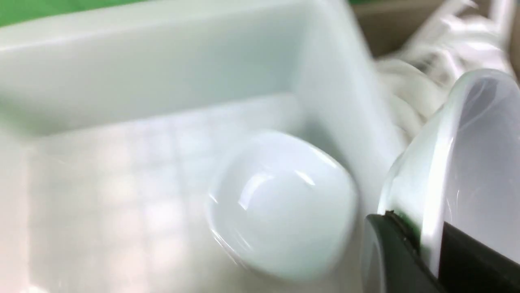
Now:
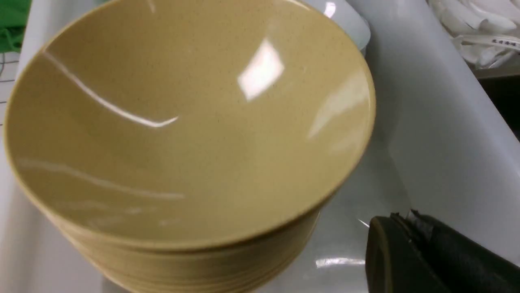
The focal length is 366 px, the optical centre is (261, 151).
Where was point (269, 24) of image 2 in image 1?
out of view
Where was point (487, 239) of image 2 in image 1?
out of view
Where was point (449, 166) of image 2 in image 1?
out of view
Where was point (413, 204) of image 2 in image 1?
out of view
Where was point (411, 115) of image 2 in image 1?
out of view
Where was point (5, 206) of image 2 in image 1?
out of view
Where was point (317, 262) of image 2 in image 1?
out of view
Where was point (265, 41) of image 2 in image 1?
out of view
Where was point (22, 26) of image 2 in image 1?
out of view
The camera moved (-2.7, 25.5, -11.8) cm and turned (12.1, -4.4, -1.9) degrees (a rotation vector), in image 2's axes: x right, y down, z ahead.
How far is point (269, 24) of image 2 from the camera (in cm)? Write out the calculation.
In image 1: out of view, so can't triangulate
Depth ≈ 29.0 cm
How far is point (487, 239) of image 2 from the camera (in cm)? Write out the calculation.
In image 1: out of view, so can't triangulate
Depth ≈ 30.0 cm
